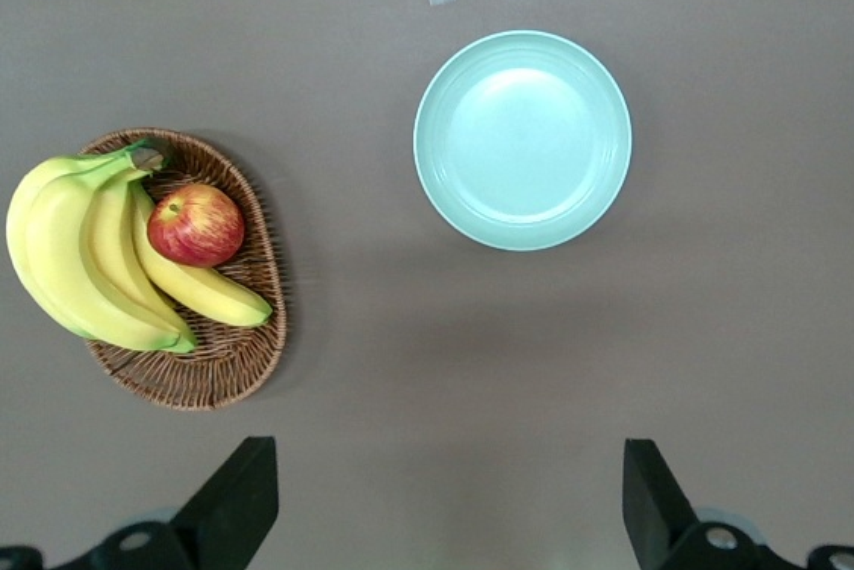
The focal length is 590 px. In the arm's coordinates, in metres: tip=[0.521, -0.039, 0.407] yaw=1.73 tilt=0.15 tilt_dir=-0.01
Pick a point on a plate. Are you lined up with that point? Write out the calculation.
Plate: at (523, 140)
Where the gripper would land: (488, 195)
Gap right in the picture ~ 0.034 m
Gap up in the picture ~ 0.051 m
Picture right, in the arm's axes = (cos(yaw), sin(yaw)) = (cos(1.73), sin(1.73)) = (-0.159, 0.987)
Picture up, in the arm's axes = (-sin(yaw), cos(yaw)) = (-0.987, -0.159)
Move = gap right * picture right + gap up * picture up = 0.034 * (-0.159, 0.987) + 0.051 * (-0.987, -0.159) = (-0.056, 0.025) m
Goal = tip + move = (0.521, -0.039) + (-0.056, 0.025) = (0.465, -0.014) m
Distance to move = sqrt((-0.056)**2 + 0.025**2) = 0.061 m
Lined up (within 0.02 m)? 0.061 >= 0.02, so no
